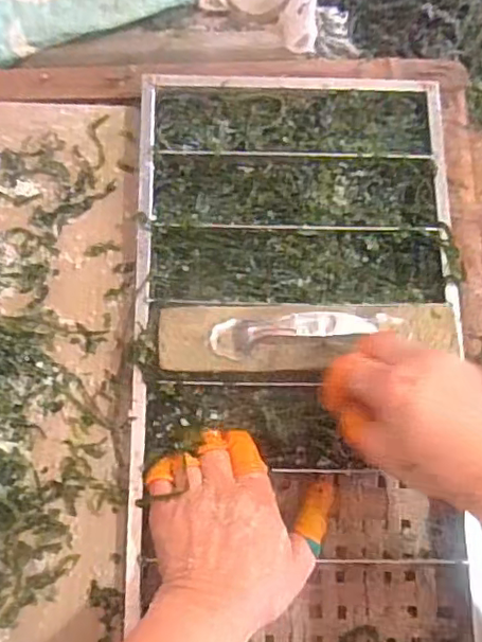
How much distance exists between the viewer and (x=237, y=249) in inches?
18.97

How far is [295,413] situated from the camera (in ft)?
1.427

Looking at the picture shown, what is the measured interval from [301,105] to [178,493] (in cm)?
33.5

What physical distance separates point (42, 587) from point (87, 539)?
0.143 ft

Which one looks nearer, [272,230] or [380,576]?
[380,576]

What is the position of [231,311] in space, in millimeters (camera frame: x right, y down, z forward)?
(-8, -5, 452)

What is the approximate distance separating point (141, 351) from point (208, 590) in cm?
17.4

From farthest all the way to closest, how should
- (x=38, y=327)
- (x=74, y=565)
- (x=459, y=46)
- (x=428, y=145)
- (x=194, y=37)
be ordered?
(x=459, y=46), (x=194, y=37), (x=428, y=145), (x=38, y=327), (x=74, y=565)

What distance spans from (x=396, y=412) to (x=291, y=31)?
398mm

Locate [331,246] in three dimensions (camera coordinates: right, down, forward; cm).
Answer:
(6.9, -5.6, 49.1)

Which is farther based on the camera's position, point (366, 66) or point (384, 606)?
point (366, 66)

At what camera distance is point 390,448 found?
364 millimetres

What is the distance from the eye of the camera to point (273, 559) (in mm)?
366

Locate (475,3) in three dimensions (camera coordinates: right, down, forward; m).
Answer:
(0.231, -0.312, 0.673)

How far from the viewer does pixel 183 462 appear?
0.396 meters

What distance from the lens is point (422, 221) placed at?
501mm

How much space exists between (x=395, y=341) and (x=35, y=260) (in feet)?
0.913

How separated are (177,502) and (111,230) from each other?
227 millimetres

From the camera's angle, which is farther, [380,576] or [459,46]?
[459,46]

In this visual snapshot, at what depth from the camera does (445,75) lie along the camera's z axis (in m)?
0.552

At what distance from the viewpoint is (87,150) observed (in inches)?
20.15

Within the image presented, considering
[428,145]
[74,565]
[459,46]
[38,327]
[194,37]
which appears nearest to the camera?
[74,565]

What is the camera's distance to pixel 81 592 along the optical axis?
391 millimetres
